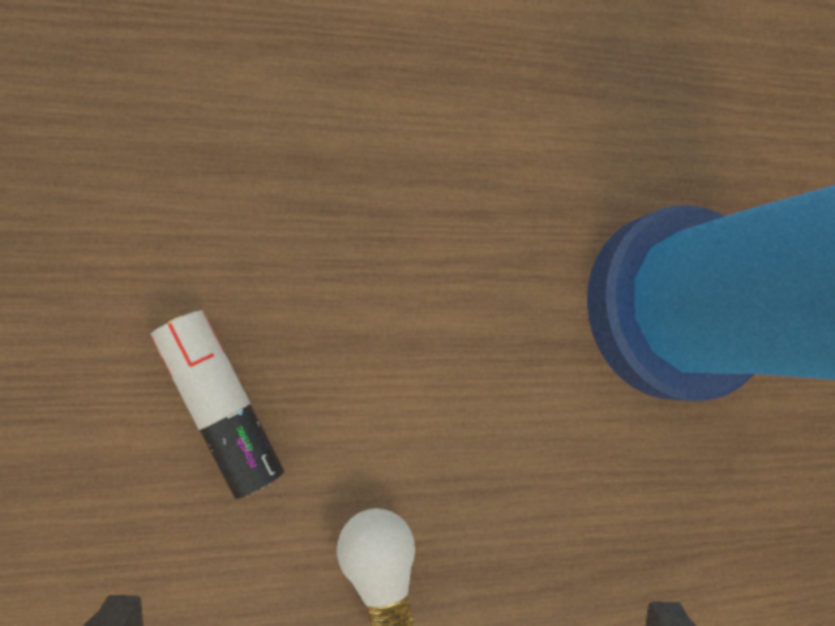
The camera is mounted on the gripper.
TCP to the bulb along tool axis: 3.8 inches
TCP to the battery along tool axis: 4.5 inches
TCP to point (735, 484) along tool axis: 6.7 inches
